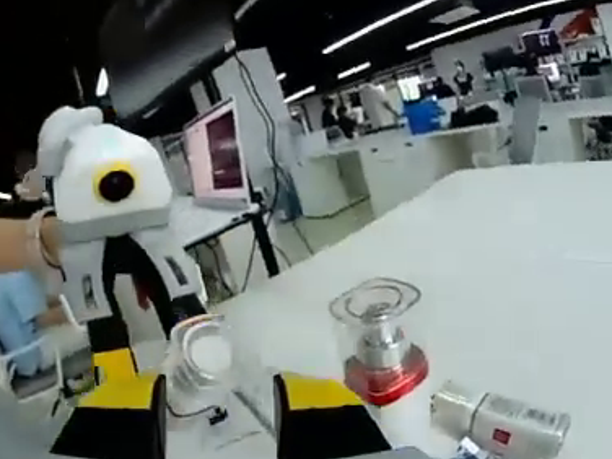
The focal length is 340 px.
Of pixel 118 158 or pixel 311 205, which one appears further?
pixel 311 205

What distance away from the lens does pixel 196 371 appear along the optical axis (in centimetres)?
11.7

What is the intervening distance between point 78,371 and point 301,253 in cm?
205.5

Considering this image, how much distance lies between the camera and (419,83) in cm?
527.3

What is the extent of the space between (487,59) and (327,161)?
3.339 meters

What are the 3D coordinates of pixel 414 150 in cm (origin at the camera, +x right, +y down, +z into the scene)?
(86.0, -59.1, 254.1)

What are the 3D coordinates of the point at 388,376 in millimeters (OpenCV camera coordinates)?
(42, 69, 152)

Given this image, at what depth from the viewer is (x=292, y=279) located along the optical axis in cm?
65.8

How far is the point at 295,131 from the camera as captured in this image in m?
3.926

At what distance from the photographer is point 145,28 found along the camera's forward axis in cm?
65.3

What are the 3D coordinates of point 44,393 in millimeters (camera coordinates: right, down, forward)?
(-1016, 701, 991)

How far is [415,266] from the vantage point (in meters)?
0.557

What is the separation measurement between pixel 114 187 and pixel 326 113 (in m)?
5.163

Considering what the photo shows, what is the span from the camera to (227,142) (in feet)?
2.412

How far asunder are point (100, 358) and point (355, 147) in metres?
3.111

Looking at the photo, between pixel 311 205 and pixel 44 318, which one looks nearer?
pixel 44 318

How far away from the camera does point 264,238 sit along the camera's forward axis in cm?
91.3

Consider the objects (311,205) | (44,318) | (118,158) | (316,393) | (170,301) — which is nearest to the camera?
(316,393)

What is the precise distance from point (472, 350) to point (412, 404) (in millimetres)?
213

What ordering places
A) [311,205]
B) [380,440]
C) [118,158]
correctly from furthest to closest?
[311,205] → [118,158] → [380,440]

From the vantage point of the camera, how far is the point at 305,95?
16.291ft

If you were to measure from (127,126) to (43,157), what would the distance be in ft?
2.730
